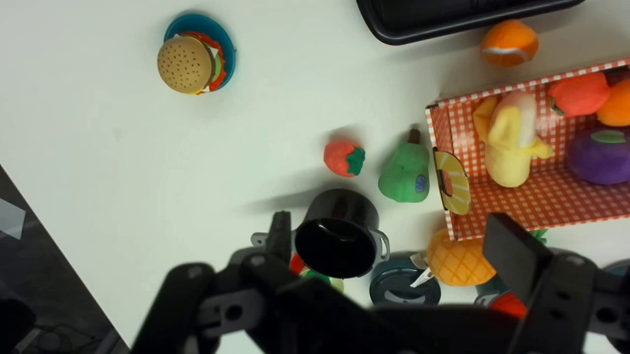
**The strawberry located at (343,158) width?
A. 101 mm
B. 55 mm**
B

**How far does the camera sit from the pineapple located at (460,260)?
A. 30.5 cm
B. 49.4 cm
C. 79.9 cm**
B

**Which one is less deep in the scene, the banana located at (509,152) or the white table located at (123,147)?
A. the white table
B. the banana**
B

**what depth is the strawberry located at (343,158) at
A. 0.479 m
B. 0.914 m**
A

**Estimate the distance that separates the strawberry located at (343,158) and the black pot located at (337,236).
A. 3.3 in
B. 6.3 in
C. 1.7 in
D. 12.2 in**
B

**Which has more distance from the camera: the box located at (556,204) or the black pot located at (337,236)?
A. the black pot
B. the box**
A

